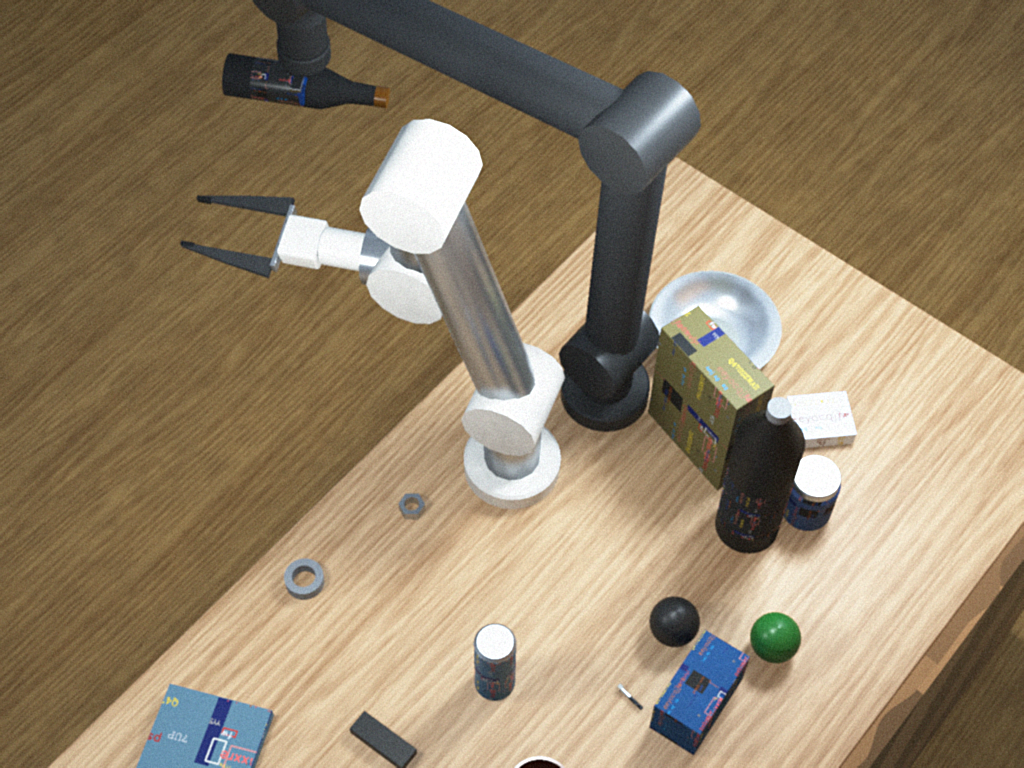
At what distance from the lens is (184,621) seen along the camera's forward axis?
292.9 cm

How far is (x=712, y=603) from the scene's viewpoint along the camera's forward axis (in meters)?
2.21

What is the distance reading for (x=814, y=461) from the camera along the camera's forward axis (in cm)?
221.8

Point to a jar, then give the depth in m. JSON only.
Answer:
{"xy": [813, 494], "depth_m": 2.191}

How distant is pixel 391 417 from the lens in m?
3.16

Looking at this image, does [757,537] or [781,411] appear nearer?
[781,411]

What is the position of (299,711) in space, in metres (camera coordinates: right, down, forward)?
(-0.274, 0.423, 2.125)

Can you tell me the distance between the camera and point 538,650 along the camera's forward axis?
2.17 meters

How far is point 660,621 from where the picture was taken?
2.14 meters

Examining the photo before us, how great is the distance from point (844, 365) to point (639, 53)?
145.6 centimetres

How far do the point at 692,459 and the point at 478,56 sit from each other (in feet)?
2.24

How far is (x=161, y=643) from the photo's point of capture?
290.6 centimetres

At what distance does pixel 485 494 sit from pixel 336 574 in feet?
0.76

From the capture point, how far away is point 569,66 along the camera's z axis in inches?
75.83

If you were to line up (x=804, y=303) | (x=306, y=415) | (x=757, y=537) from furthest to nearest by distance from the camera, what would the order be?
(x=306, y=415), (x=804, y=303), (x=757, y=537)

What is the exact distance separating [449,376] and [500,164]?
1190 millimetres

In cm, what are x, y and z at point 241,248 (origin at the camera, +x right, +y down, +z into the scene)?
(-55.4, -27.8, 337.2)

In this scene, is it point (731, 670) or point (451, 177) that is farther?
point (731, 670)
